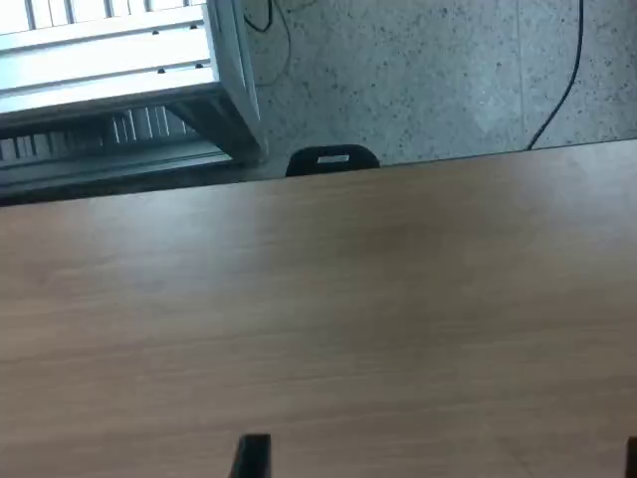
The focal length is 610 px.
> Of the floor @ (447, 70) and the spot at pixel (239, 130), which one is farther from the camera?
Looks like the floor @ (447, 70).
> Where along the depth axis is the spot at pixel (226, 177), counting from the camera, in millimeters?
It's 1242 mm away.
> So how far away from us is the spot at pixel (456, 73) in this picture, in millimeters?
Estimated at 1251 mm.
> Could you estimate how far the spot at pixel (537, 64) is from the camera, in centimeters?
I'd estimate 125.8 cm.
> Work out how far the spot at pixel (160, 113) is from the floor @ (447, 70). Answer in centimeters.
They're about 58.0 cm apart.
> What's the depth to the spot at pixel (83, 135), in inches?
42.7 in.
